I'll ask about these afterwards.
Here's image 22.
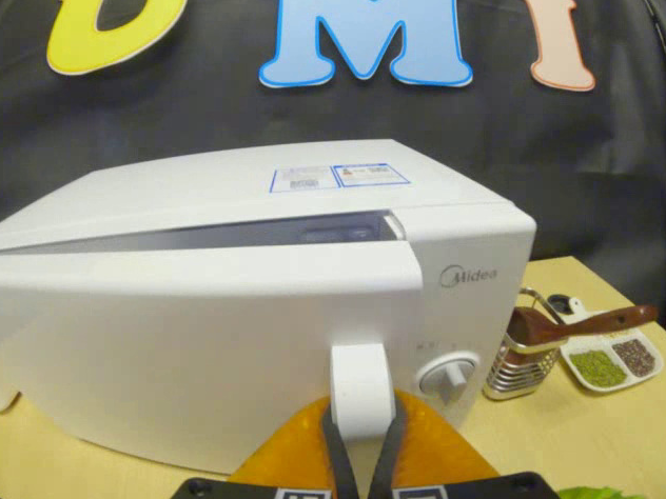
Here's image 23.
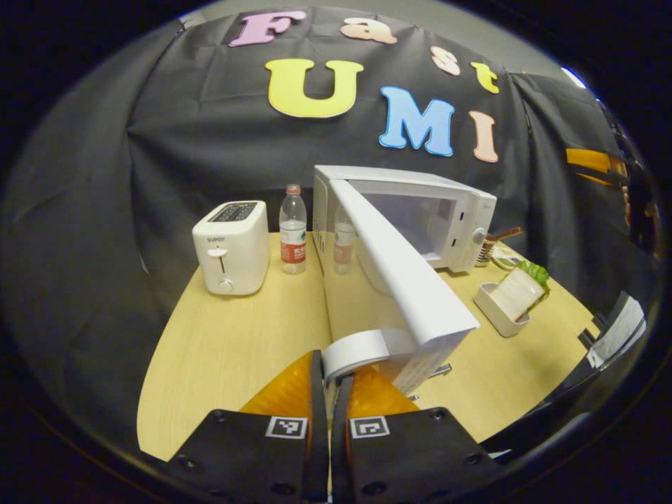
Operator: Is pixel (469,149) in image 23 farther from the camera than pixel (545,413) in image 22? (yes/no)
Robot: yes
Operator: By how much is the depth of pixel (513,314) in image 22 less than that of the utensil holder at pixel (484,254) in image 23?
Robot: 0.317 metres
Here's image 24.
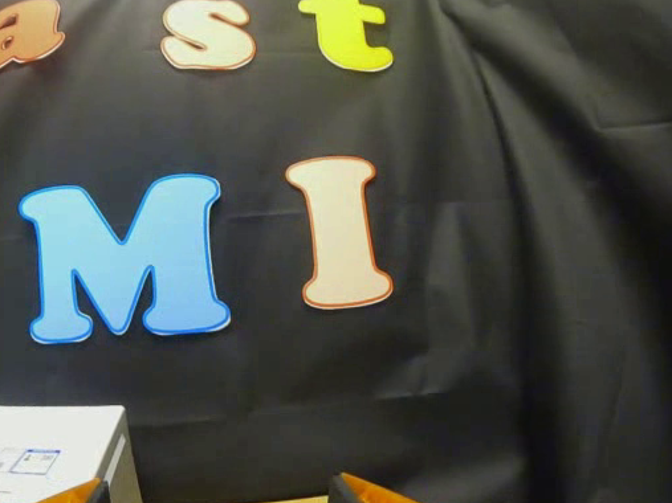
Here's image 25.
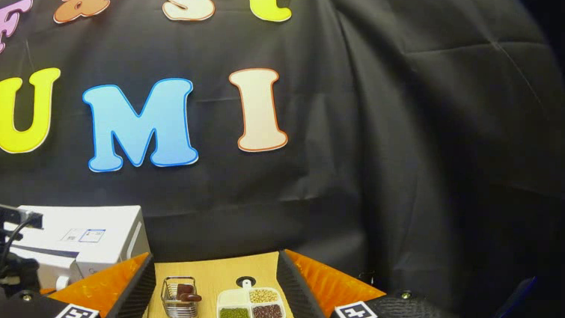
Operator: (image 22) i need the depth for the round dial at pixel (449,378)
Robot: 0.192 metres
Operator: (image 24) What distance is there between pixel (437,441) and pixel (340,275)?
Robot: 0.430 metres
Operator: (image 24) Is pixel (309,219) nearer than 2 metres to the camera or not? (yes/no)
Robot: yes
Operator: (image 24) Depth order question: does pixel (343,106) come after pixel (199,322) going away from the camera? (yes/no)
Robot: yes
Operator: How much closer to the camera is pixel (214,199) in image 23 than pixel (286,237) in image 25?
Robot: 0.184 metres
